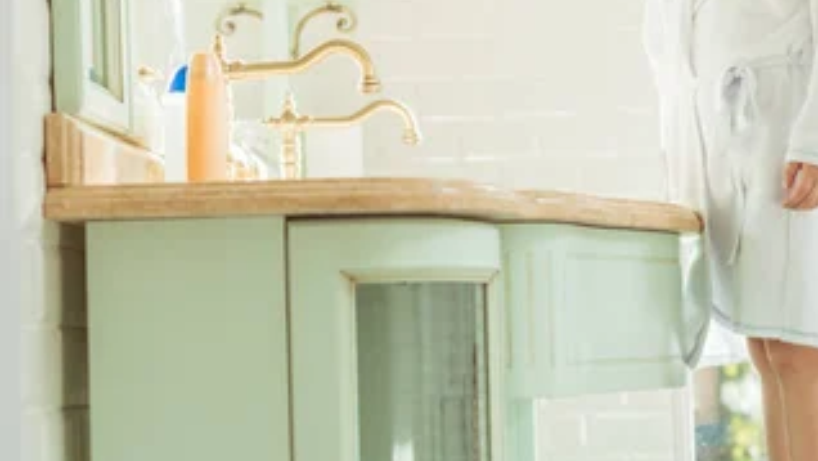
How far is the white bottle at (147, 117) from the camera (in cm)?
239.6
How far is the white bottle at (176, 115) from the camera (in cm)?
230.9
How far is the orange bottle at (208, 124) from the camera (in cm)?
221.7
